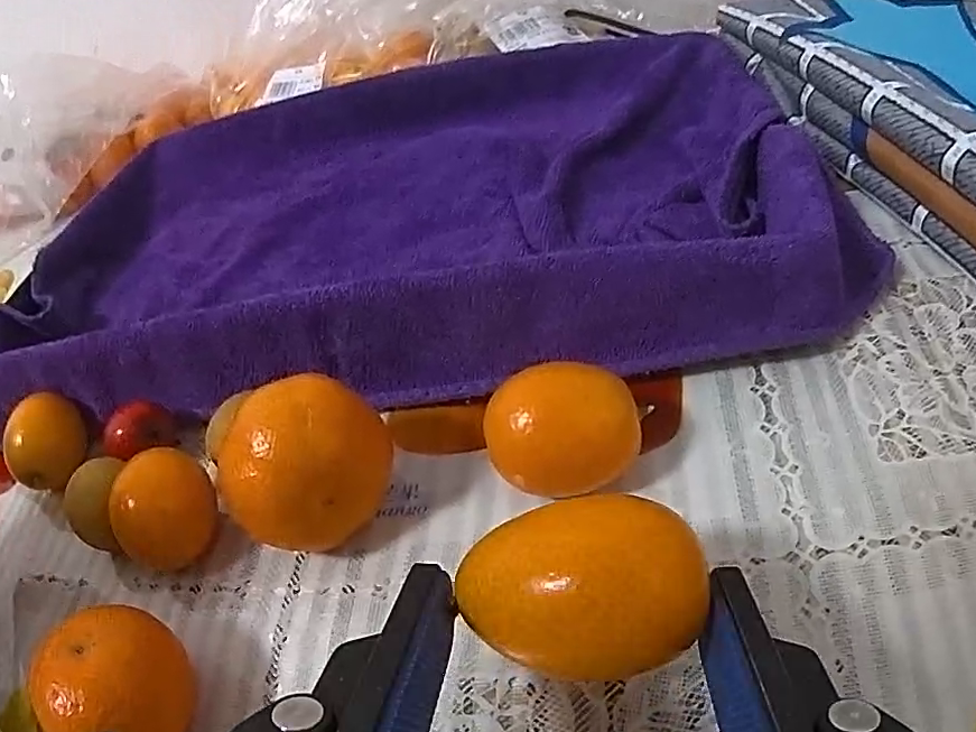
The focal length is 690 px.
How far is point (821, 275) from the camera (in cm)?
17.0
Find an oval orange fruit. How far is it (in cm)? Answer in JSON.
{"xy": [565, 427], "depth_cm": 15.2}
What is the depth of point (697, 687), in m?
0.128
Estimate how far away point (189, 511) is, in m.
0.155
